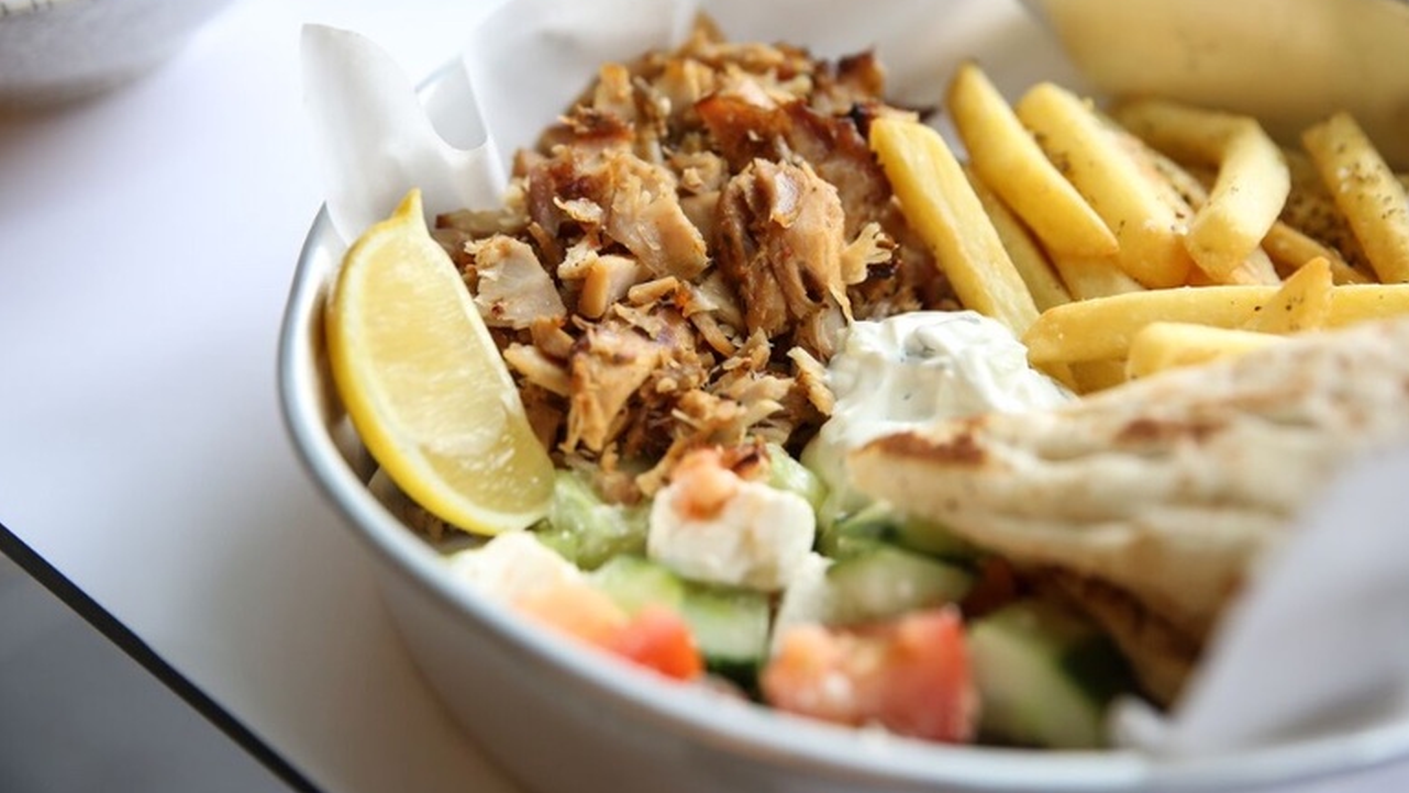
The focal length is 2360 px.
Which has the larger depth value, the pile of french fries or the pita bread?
The pile of french fries
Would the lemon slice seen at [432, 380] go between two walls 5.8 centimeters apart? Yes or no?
Yes
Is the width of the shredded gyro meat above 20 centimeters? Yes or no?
No
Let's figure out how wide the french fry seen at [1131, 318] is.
1.2 centimeters
